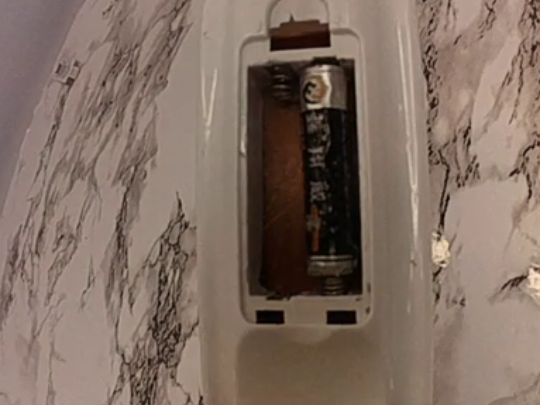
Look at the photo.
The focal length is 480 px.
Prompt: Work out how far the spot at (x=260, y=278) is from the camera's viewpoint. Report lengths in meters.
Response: 0.093 meters.

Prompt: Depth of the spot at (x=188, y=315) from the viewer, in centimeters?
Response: 23.3 centimeters.

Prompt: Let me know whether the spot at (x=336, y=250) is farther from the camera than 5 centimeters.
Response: Yes.

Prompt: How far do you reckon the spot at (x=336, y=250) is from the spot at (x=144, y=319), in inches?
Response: 7.5 inches.

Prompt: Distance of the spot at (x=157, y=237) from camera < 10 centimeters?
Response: No.

